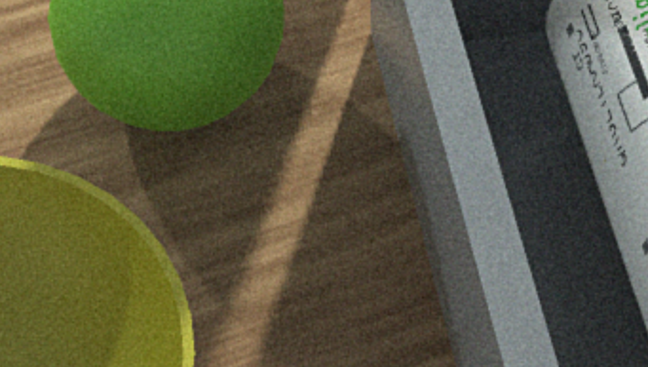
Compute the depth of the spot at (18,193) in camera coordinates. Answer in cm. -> 49.2
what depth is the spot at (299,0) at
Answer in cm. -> 56.8
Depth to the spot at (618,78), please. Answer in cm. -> 45.2
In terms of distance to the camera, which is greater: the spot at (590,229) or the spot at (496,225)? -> spot at (590,229)
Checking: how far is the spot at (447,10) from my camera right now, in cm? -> 46.9
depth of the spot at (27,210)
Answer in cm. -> 49.4
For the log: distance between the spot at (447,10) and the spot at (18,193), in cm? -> 14.0
